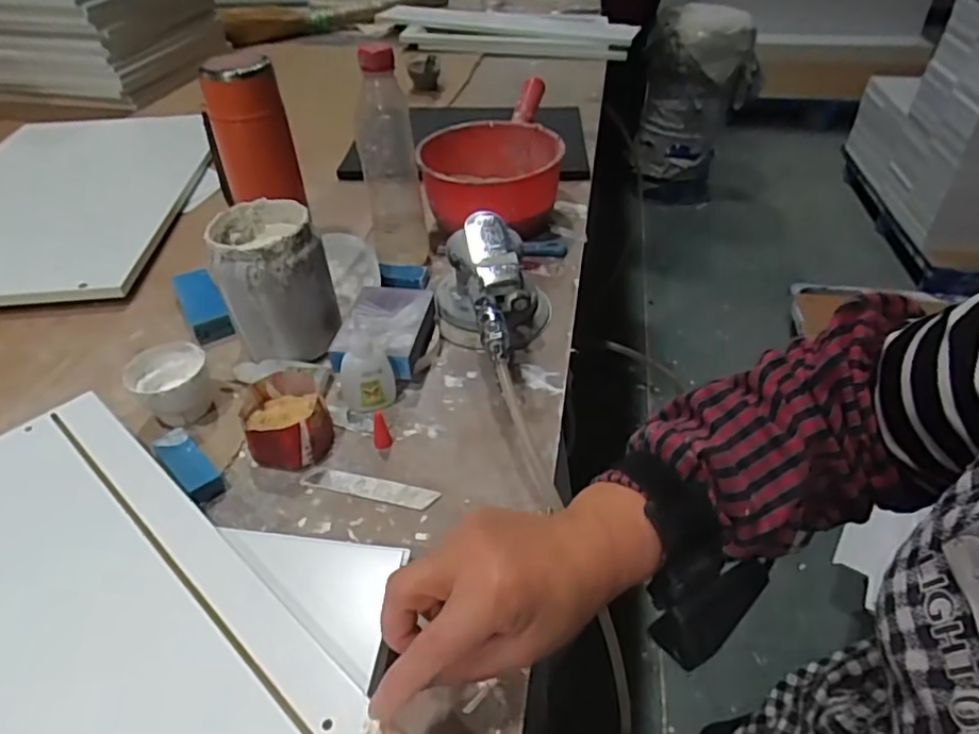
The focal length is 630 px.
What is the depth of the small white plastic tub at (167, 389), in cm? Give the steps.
Endpoints: (123, 381), (212, 382)
Actual span ≈ 7.2 cm
Span in the image = √((212 - 123)² + (382 - 381)²) = 89 px
Depth = focal length · actual span / span in the image = 630 · 7.2 / 89 = 51.0 cm
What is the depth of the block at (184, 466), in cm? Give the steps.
Endpoints: (162, 436), (215, 497)
Actual span ≈ 6.1 cm
Span in the image = √((215 - 162)² + (497 - 436)²) = 81 px
Depth = focal length · actual span / span in the image = 630 · 6.1 / 81 = 47.4 cm
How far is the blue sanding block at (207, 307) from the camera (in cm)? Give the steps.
Endpoints: (189, 271), (216, 341)
Actual span ≈ 7.3 cm
Span in the image = √((216 - 189)² + (341 - 271)²) = 75 px
Depth = focal length · actual span / span in the image = 630 · 7.3 / 75 = 61.3 cm
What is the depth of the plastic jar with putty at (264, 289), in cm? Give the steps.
Endpoints: (257, 199), (298, 361)
Actual span ≈ 14.7 cm
Span in the image = √((298 - 257)² + (361 - 199)²) = 167 px
Depth = focal length · actual span / span in the image = 630 · 14.7 / 167 = 55.5 cm
